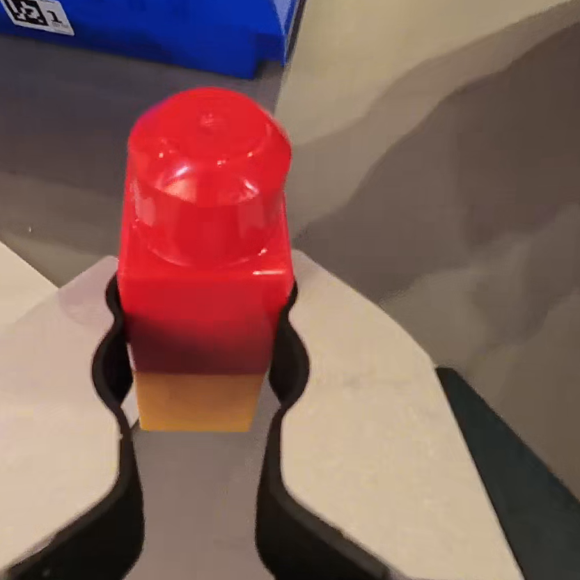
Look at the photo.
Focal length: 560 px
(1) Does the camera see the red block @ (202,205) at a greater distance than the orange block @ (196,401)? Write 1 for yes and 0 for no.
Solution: 0
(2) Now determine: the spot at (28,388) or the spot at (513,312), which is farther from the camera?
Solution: The spot at (513,312).
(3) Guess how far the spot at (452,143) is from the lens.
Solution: About 350 mm.
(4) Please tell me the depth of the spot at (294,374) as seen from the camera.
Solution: About 98 mm.
